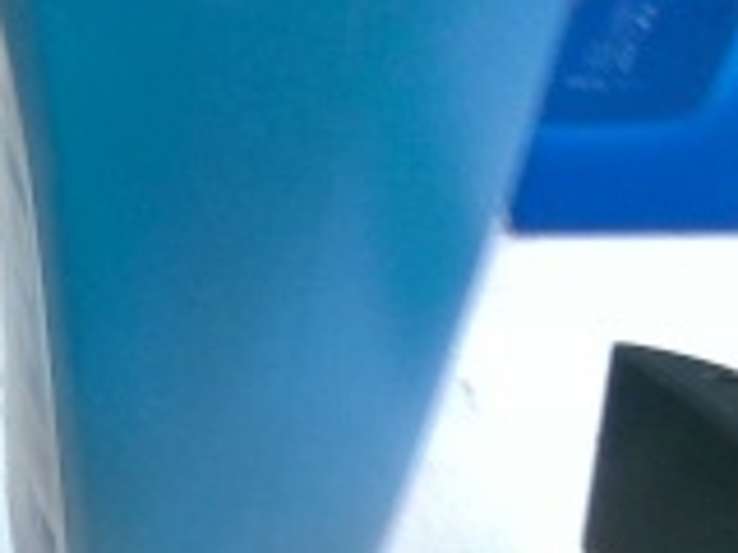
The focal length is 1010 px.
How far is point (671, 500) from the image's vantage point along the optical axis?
0.327 ft

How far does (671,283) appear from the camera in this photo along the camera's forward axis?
1.111ft

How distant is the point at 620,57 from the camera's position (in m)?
0.299

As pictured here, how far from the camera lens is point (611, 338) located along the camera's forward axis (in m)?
0.314

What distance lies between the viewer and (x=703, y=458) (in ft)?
0.314

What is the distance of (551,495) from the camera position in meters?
0.266

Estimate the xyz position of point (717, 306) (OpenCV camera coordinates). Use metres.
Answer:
(0.103, 0.010, 0.335)

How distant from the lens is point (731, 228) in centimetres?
36.3

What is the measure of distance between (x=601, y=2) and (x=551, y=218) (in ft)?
0.252

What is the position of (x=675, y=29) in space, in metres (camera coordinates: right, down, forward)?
(0.079, -0.066, 0.297)

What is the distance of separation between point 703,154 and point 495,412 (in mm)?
111

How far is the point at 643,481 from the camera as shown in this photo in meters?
0.106

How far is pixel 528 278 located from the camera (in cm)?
32.8

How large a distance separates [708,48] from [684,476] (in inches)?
9.07

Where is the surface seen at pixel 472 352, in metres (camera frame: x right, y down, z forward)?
(0.028, 0.022, 0.298)
